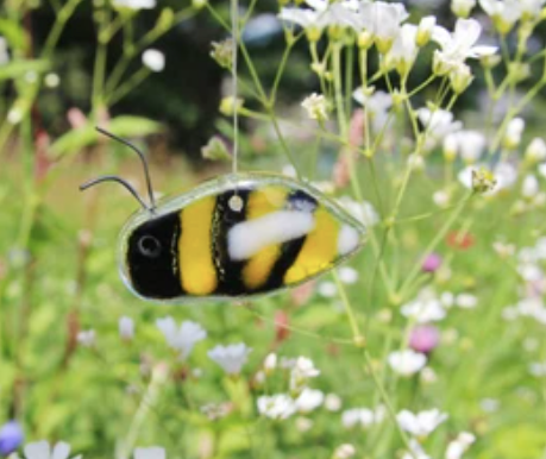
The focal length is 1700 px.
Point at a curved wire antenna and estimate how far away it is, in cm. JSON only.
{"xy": [144, 165], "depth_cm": 45.8}
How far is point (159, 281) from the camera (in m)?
0.456
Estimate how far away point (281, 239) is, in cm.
46.2
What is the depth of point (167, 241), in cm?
45.4
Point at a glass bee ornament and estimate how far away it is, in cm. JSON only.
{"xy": [230, 237], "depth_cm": 45.6}
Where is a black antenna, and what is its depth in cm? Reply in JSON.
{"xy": [123, 181], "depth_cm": 44.7}
